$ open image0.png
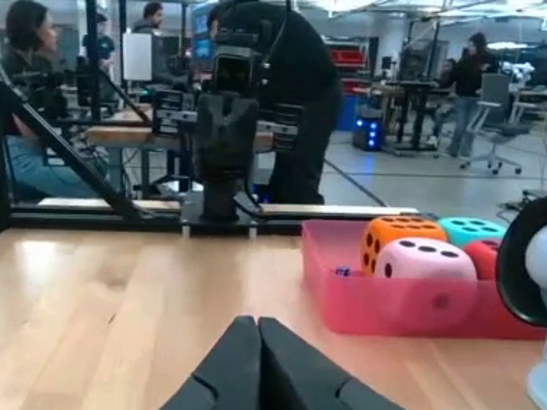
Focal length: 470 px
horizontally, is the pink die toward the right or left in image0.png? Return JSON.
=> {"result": "right"}
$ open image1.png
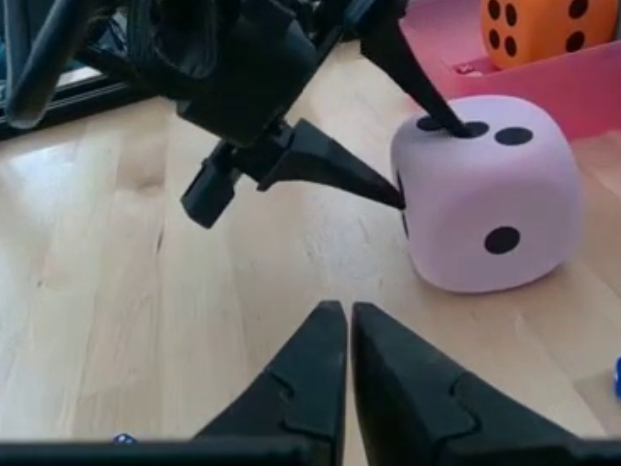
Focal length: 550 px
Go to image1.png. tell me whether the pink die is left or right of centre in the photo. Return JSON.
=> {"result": "right"}
